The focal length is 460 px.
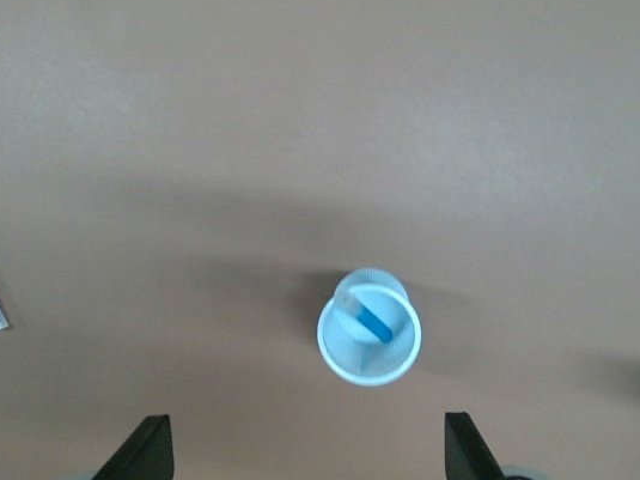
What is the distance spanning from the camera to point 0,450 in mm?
591

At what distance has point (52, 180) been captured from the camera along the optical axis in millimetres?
531

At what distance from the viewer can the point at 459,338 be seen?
0.48 m

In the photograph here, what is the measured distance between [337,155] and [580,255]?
265 mm

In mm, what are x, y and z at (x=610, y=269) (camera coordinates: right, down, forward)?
(291, 30, 448)

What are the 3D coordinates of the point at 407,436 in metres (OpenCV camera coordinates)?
(0.097, 0.218, 0.504)

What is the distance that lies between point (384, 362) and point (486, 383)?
135 mm

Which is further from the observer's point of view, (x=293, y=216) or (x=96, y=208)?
(x=96, y=208)

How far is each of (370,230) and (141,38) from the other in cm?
31.2

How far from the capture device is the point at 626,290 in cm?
44.8

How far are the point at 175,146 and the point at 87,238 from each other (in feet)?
0.49

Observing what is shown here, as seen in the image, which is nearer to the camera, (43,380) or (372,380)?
(372,380)

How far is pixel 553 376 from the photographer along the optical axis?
470mm

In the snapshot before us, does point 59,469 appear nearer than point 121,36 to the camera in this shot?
No

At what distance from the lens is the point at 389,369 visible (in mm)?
406

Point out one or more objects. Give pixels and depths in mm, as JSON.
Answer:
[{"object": "blue marker", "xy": [375, 317], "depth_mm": 475}]

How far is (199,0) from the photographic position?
48.0 centimetres

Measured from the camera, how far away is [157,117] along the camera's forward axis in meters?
0.50
